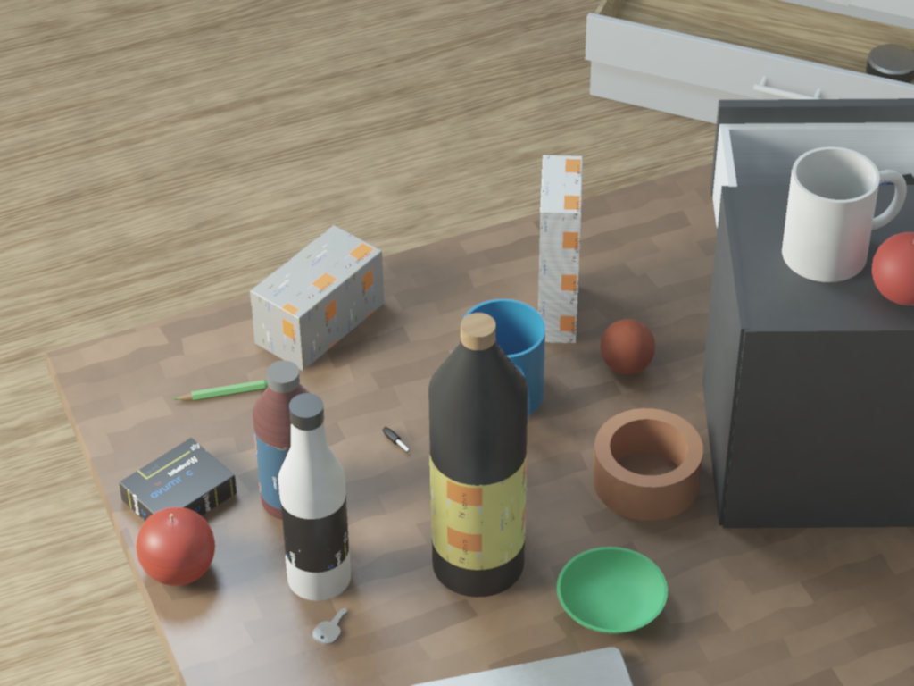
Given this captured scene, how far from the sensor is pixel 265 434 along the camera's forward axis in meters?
2.112

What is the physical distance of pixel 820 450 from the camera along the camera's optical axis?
6.895 ft

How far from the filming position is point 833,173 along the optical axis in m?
2.048

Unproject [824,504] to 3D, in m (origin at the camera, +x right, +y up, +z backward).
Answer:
(0.351, -0.154, -2.153)

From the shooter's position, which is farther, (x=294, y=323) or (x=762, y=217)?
(x=294, y=323)

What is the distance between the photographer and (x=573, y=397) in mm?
2306

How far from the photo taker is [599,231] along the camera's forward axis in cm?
249.2

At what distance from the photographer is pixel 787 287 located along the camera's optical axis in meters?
2.037

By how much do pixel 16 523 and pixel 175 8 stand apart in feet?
4.200

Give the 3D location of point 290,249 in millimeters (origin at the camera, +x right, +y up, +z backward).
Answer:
(-274, 153, -3703)

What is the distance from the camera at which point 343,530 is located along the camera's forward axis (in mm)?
2071

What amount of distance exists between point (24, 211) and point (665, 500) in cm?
189.4

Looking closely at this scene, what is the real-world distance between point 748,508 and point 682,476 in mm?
70

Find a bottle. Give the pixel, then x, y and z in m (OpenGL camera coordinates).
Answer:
(477, 464), at (0.019, -0.108, -1.991)

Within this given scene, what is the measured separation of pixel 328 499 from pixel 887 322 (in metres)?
0.523

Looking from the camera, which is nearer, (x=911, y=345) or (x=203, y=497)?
(x=911, y=345)

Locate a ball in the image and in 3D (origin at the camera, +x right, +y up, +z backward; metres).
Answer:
(627, 347), at (0.174, -0.004, -2.291)

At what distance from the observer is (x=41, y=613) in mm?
3154

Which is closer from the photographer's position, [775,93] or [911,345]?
[911,345]
